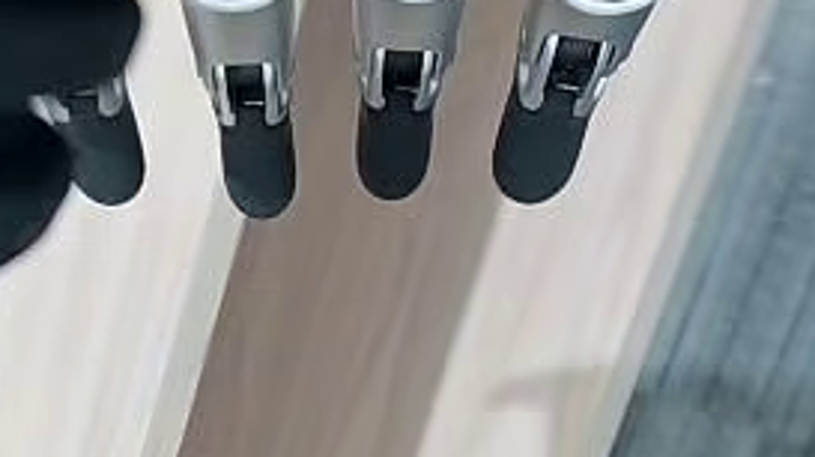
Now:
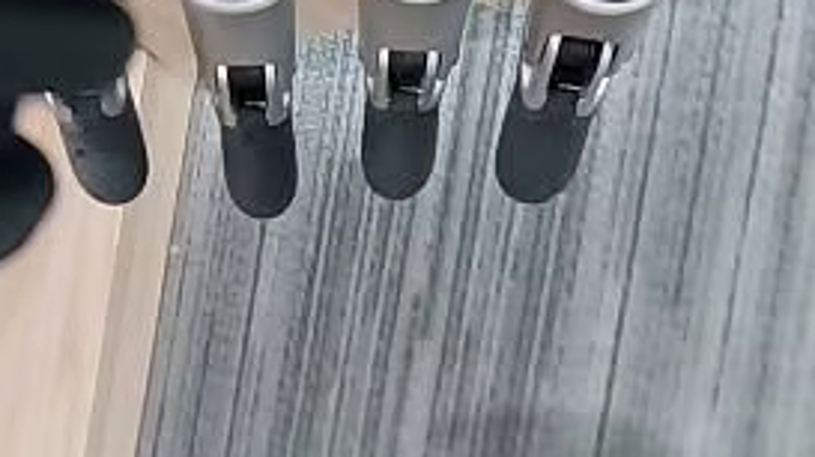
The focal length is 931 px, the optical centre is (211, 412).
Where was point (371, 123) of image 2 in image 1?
on the gripper
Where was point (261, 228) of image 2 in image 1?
out of view
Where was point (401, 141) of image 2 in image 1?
on the gripper
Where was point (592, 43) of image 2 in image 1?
on the gripper
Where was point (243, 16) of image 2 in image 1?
on the gripper
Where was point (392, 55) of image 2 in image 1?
on the gripper
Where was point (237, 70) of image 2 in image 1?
on the gripper
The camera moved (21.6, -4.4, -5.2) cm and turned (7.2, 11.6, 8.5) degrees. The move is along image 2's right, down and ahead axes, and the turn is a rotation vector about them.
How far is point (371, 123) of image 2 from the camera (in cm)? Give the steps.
Same point in image 1: it moves with the camera, so can't triangulate
Depth ≈ 17.9 cm
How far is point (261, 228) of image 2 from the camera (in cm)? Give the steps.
Same point in image 1: out of view, so can't triangulate
Depth ≈ 69.9 cm
